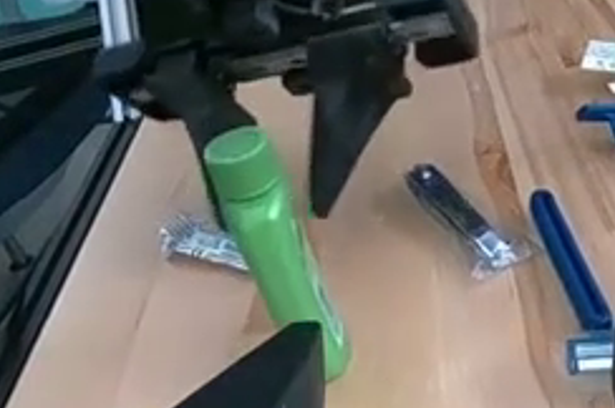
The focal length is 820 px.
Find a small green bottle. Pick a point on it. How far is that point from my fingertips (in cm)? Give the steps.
Where the fingertips would meet: pixel (482, 347), depth ≈ 10.9 cm
Small green bottle: pixel (240, 154), depth ≈ 25.3 cm
Ahead = object depth - fingertip depth = 25.3 - 10.9 = 14.4 cm
Right of the fingertips ≈ -6.1 cm
Down from the fingertips ≈ -3.5 cm
Distance = √(ahead² + right² + down²) = √(14.4² + (-6.1)² + (-3.5)²) = 16.0 cm
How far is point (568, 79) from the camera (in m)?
0.45
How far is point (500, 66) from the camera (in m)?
0.48
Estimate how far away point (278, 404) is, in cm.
7.9
